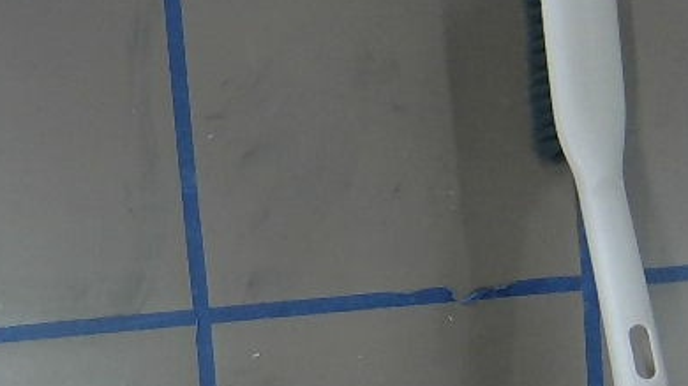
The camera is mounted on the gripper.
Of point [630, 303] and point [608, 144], point [608, 144] is lower.
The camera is 493 mm above the work surface.
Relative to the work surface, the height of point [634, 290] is 73 mm.
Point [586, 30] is 53 mm above the work surface.
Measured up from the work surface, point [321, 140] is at 0 mm.
